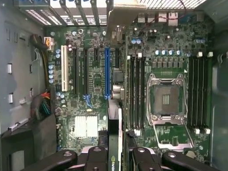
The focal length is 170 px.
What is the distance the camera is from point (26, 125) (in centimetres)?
24.2

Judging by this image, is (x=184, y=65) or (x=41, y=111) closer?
(x=41, y=111)

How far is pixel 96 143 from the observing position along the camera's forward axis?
1.145ft

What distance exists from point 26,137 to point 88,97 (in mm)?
138

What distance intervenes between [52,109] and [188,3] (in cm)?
29.5

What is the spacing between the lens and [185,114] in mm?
347

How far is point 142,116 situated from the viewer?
0.346 m

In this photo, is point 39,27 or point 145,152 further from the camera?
point 39,27

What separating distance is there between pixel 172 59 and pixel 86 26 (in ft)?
0.588

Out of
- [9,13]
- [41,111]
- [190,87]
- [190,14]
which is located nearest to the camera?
[9,13]

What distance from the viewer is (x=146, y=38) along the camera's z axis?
1.106ft

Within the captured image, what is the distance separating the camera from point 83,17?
0.926 feet

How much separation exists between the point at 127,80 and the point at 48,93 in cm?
15.0

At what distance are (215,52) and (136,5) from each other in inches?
11.30

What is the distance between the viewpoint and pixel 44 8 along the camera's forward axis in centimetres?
23.0

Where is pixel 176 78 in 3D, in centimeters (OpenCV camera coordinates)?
(12.1, -1.3, 34.2)

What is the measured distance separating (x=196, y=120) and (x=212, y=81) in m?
0.084

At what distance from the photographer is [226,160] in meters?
0.309

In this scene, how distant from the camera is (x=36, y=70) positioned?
298mm

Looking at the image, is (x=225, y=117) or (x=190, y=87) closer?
(x=225, y=117)

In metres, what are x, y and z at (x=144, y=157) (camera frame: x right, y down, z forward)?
(0.017, 0.041, 0.100)

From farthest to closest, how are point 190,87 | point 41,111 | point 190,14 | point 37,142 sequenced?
point 190,87 → point 190,14 → point 41,111 → point 37,142

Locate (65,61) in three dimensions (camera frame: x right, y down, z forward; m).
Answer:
(-0.091, -0.045, 0.323)
